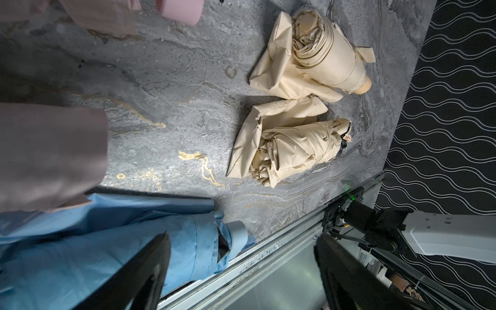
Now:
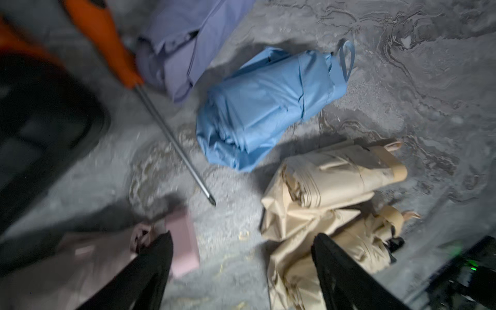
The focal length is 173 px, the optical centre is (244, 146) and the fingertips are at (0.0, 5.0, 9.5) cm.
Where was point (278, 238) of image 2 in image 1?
[268, 87]
